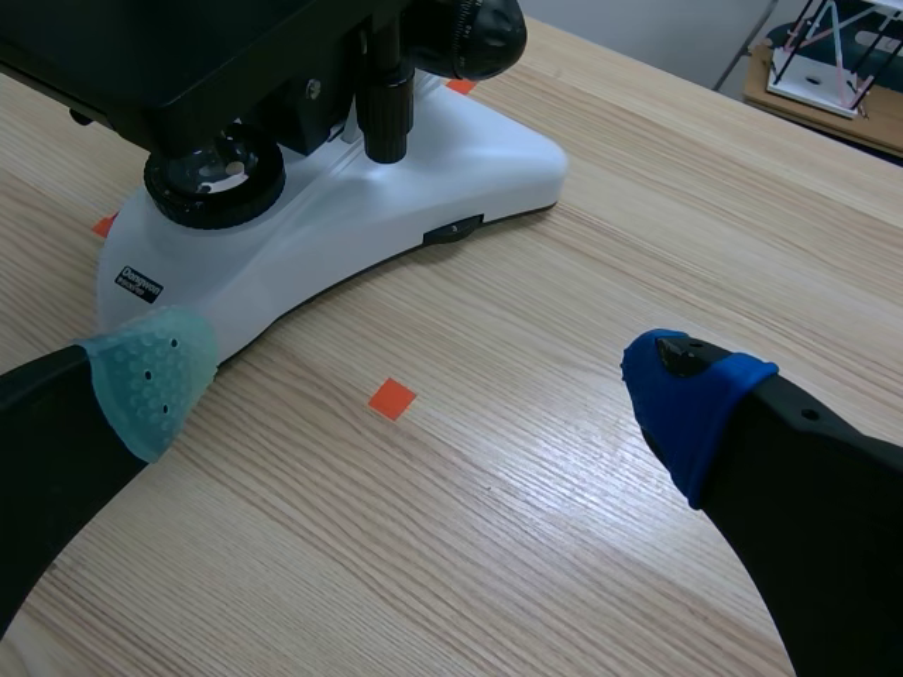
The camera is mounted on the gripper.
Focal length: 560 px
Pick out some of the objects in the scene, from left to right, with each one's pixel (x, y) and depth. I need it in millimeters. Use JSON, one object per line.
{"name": "orange square sticker", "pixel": [392, 398], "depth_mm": 302}
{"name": "white metal frame", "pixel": [835, 89], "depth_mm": 977}

